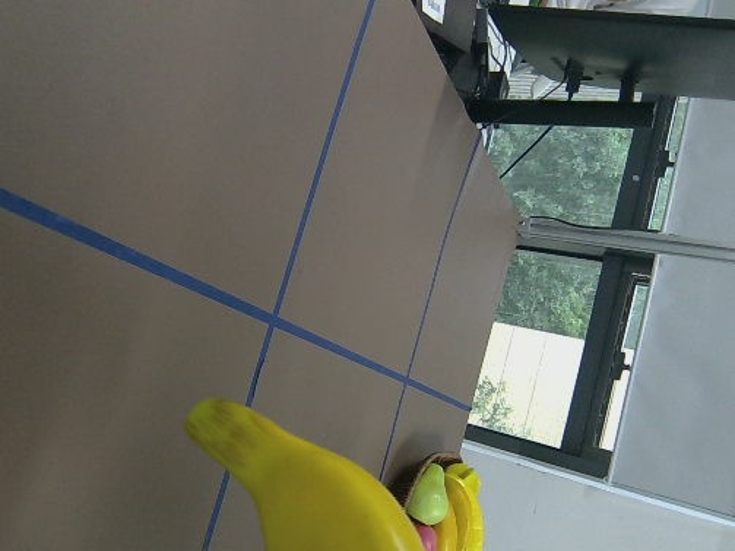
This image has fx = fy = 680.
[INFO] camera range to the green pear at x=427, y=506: 97.6 centimetres
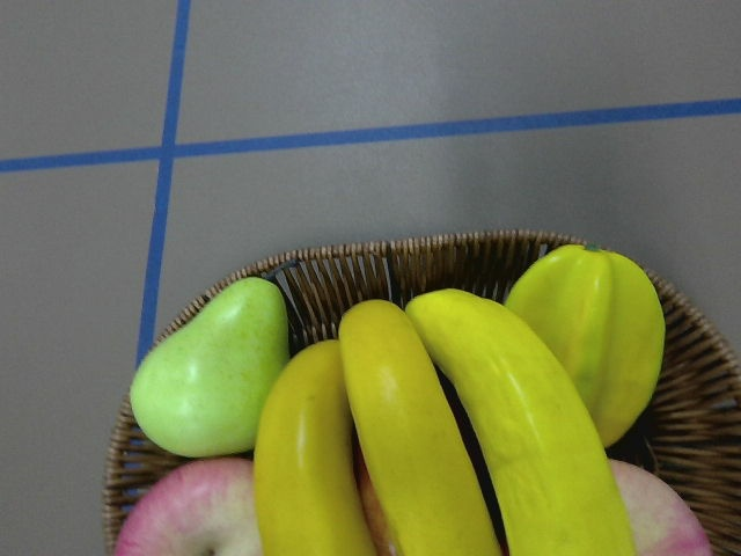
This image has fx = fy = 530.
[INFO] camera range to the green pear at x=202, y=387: 23.5 centimetres
